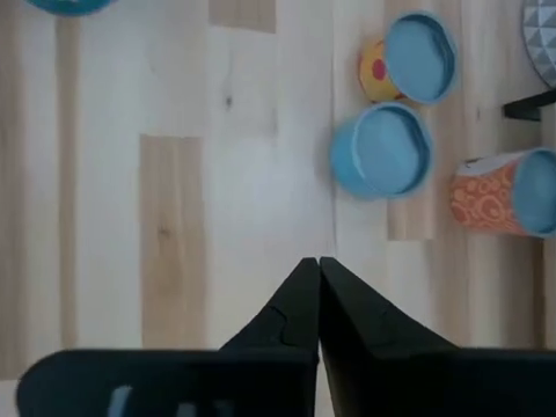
<question>Checking: how far is the spot at pixel (329, 123) from my camera right now?</question>
<answer>Around 0.274 meters.</answer>
<question>Is the spot at pixel (83, 58) nearer to the point the photo was taken from than the spot at pixel (302, 283)?</question>
<answer>no</answer>
<question>Is the spot at pixel (210, 28) more remote from the camera than the spot at pixel (372, 222)?</question>
<answer>no</answer>
<question>Tell me the distance from the viewpoint to the spot at pixel (416, 60).</question>
<answer>0.265 meters, roughly.</answer>
